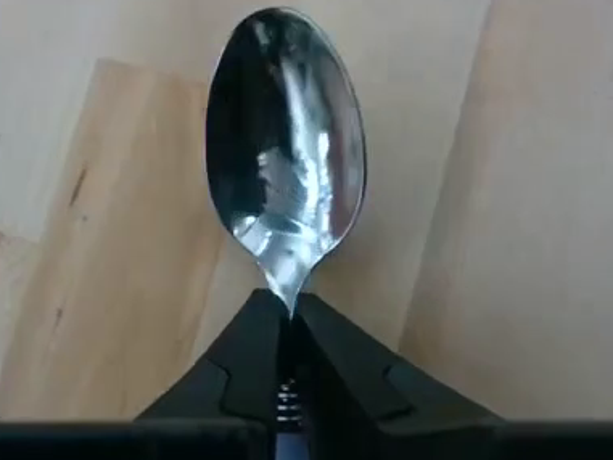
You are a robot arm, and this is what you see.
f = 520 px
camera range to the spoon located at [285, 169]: 0.11 m.
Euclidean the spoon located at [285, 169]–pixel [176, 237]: 0.03 m.
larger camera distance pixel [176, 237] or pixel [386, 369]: Pixel [176, 237].
